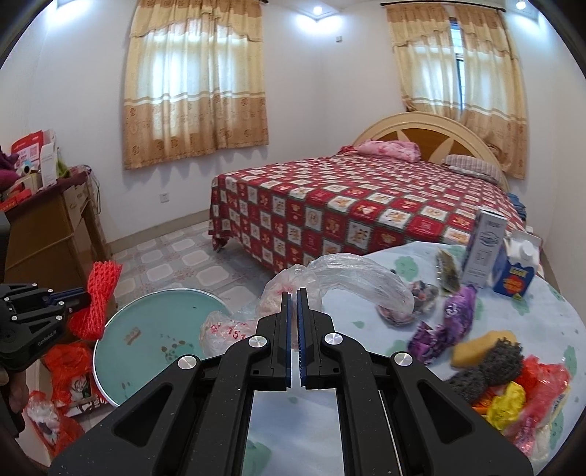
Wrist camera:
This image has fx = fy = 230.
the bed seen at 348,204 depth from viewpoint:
70.9 cm
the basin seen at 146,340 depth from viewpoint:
31.4 cm
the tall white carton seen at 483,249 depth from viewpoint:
26.7 cm
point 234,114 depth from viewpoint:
201.7 cm
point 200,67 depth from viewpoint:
155.9 cm
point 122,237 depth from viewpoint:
168.7 cm
